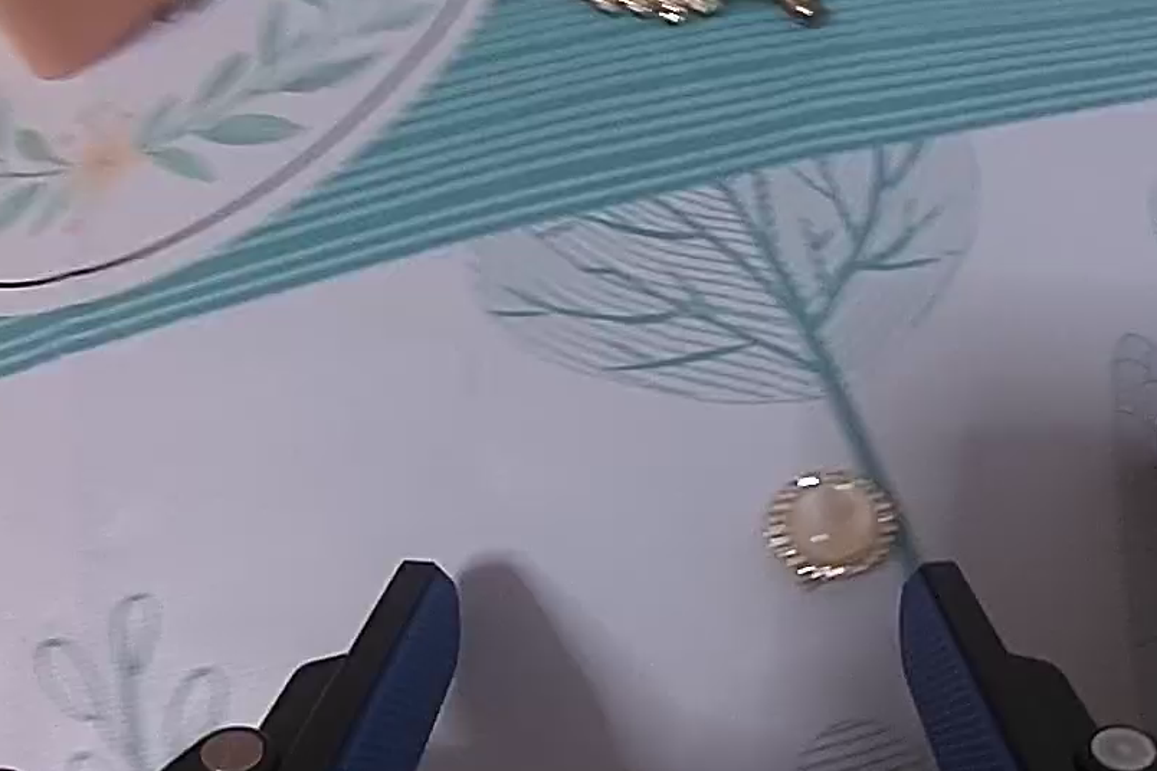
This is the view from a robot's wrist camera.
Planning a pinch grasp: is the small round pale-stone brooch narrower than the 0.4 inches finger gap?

no

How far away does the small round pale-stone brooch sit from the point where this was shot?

About 5.4 inches from the camera.

